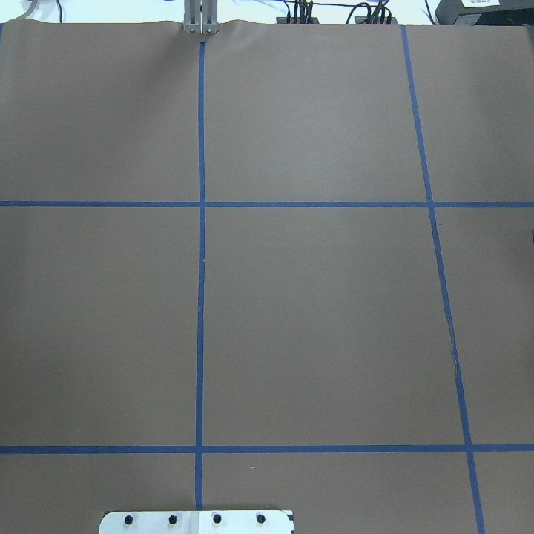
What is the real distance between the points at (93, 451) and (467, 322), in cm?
61.3
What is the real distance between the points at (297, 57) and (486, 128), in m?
0.382
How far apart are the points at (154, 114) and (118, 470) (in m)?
0.619
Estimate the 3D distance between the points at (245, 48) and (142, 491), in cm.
81.9
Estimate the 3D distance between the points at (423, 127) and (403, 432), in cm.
55.3
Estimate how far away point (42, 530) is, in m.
0.715
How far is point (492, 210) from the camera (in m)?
0.900
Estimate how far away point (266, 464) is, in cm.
75.5
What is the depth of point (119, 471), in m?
0.750
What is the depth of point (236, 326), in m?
0.826
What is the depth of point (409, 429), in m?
0.774
